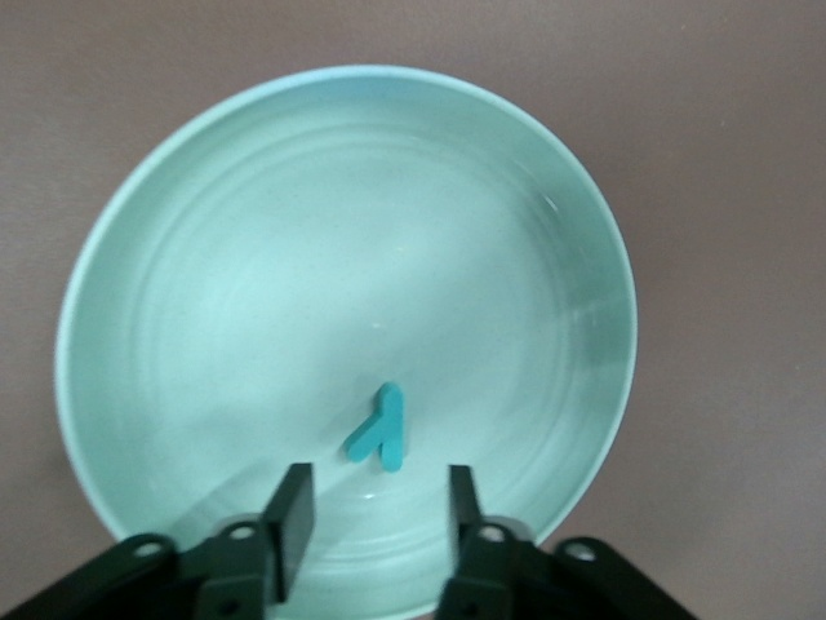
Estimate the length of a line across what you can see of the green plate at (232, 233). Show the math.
Actual size: about 19.9 cm
Edge pixels: (104, 210), (598, 470)
Apparent size = sqrt((598 - 104)^2 + (470 - 210)^2) = 558 px
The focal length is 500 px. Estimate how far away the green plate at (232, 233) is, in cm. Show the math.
Depth = focal length * actual size / apparent size = 500 * 19.9 / 558 = 17.8 cm
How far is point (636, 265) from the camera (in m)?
0.223
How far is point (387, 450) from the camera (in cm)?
19.8
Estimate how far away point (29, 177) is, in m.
0.154
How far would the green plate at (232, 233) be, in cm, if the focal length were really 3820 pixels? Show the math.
Depth = focal length * actual size / apparent size = 3820 * 19.9 / 558 = 136.2 cm
